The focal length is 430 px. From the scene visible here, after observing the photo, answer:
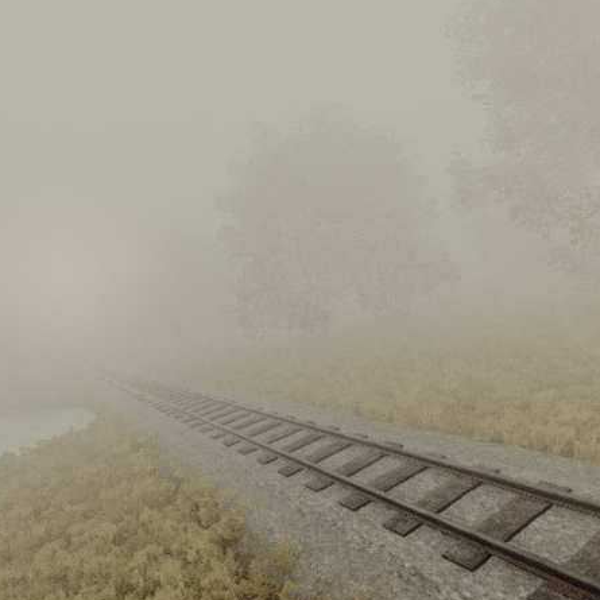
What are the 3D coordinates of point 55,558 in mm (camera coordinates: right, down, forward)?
(-5432, 5727, 9233)

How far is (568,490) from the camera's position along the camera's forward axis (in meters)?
7.22

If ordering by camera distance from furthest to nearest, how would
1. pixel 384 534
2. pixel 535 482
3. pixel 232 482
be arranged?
pixel 232 482
pixel 535 482
pixel 384 534

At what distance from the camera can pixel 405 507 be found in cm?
752

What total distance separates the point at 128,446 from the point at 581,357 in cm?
1645

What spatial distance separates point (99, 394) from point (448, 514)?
33.3 metres

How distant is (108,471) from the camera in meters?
13.7

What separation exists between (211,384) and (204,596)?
67.4 ft

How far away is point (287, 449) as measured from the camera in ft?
38.3

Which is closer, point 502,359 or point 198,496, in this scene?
point 198,496

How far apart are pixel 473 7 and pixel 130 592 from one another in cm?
2596

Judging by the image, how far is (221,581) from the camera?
24.2 feet

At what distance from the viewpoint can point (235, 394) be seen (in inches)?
842

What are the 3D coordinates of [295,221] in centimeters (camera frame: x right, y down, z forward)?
(-46, -612, 3361)

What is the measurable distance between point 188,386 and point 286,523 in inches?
789

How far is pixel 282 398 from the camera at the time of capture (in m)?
19.5

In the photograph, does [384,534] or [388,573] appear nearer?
[388,573]

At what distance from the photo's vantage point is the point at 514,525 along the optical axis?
21.8ft

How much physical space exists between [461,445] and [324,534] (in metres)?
4.05

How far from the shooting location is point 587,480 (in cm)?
774

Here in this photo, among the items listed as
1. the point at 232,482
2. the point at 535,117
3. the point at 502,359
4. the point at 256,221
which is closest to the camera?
the point at 232,482

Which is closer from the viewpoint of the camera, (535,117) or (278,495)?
(278,495)
